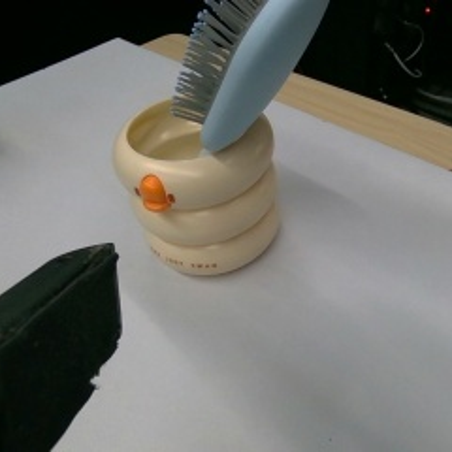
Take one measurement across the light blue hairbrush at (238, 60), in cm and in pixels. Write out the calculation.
Real size ≈ 4.5 cm
Endpoints: (191, 34), (280, 83)
Size in pixels = √((280 - 191)² + (83 - 34)²) = 102 px
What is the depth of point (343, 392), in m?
0.23
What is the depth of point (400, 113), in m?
0.47
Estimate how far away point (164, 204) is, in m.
0.23
